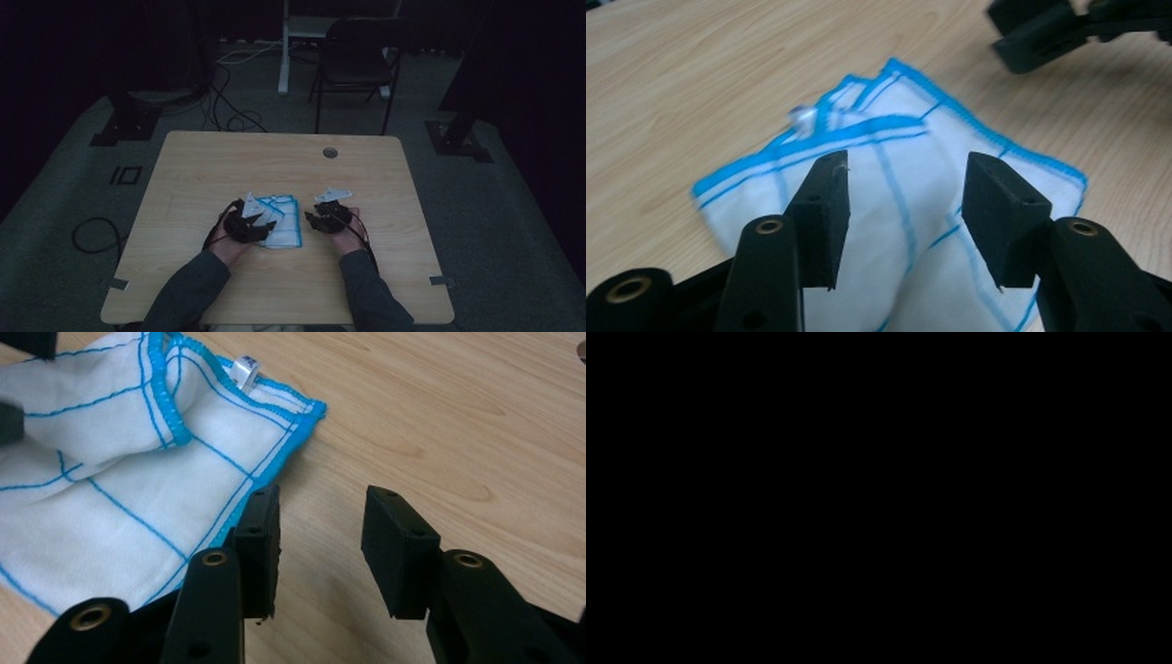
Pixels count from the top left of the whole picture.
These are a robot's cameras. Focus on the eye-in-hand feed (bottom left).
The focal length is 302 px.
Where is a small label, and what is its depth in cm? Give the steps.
Location: (245, 365)
Edges: (234, 361), (255, 381)
Size in pixels = √((255 - 234)² + (381 - 361)²) = 29 px
True size ≈ 1.7 cm
Distance from the camera = focal length × true size / size in pixels = 302 × 1.7 / 29 = 17.7 cm
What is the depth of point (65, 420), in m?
0.14
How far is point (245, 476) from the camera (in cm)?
14.5
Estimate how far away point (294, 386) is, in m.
0.20
